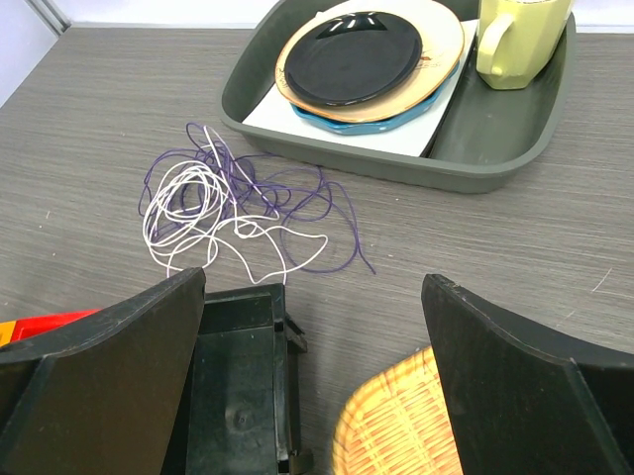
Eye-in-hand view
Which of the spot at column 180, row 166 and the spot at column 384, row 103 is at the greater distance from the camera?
the spot at column 180, row 166
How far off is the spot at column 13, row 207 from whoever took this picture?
roughly 0.518 m
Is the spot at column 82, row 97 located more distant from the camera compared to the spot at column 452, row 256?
yes
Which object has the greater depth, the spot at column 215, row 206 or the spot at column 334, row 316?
the spot at column 215, row 206
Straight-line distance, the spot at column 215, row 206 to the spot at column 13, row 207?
roughly 0.302 m
